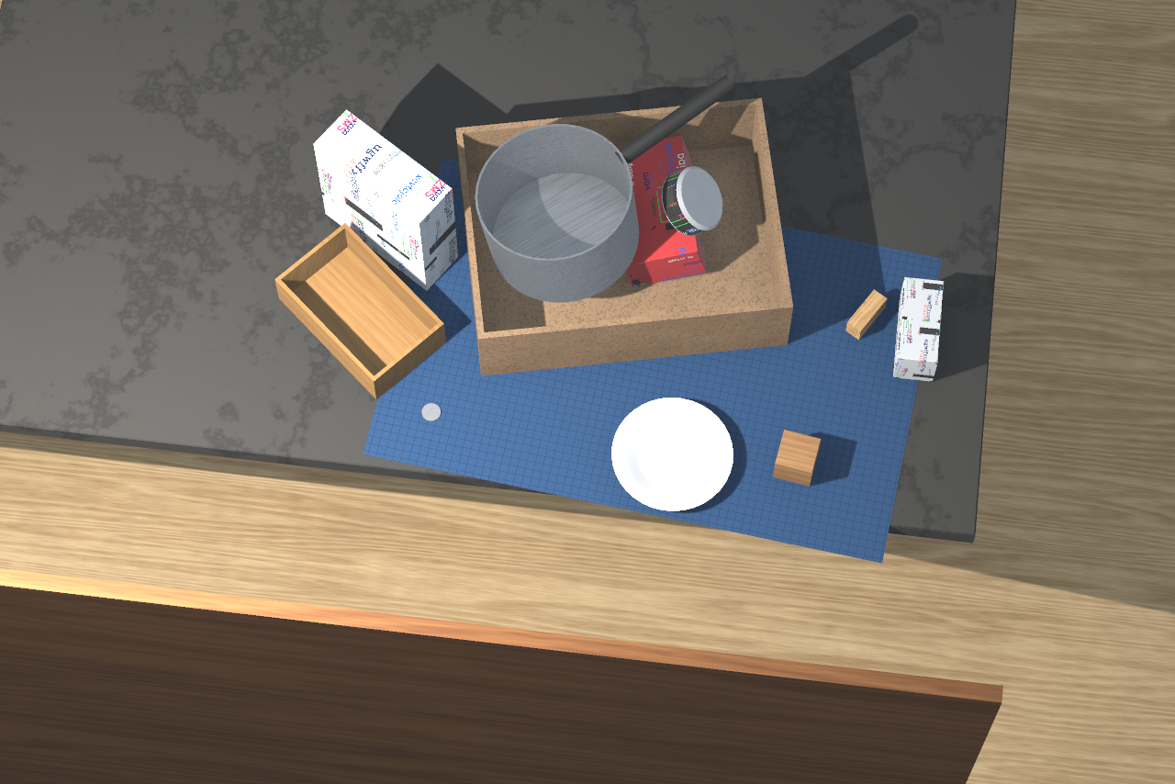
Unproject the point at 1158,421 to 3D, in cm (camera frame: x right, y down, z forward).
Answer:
(86.5, 4.5, 460.9)

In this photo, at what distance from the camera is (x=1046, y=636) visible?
14.692 feet

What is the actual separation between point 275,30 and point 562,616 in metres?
0.97

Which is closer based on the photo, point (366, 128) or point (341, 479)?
point (366, 128)

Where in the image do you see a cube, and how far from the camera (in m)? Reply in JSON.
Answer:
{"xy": [797, 457], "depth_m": 3.844}

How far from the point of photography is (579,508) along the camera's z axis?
455.3cm

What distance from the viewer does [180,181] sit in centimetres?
404.4

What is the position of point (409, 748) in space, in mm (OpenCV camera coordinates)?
(-226, 455, 3878)

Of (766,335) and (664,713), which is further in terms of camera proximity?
(766,335)

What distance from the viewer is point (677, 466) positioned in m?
3.89

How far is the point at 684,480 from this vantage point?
12.725 ft

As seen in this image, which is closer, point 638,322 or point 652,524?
point 638,322

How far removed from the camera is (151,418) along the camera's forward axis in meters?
3.91

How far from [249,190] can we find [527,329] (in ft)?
1.53

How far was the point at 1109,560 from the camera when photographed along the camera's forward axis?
4.52 metres

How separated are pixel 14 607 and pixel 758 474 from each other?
96.6 cm

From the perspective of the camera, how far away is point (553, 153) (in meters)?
3.93

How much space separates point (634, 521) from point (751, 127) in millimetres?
773

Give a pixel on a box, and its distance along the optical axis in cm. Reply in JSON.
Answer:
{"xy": [918, 329], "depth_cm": 389.4}
